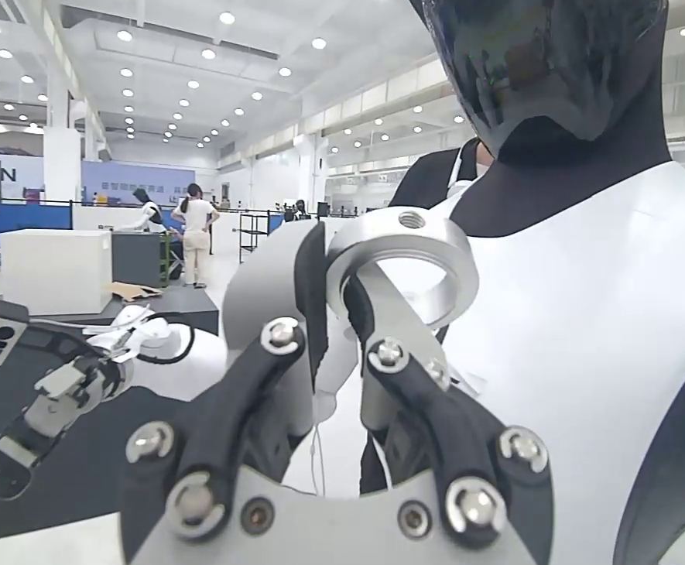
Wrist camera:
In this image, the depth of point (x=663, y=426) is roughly 18 cm.
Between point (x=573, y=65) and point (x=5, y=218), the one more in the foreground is point (x=573, y=65).
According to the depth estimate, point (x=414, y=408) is 8 cm from the camera.
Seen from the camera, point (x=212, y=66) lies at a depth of 710 cm.
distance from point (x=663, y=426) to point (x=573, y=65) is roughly 22 cm
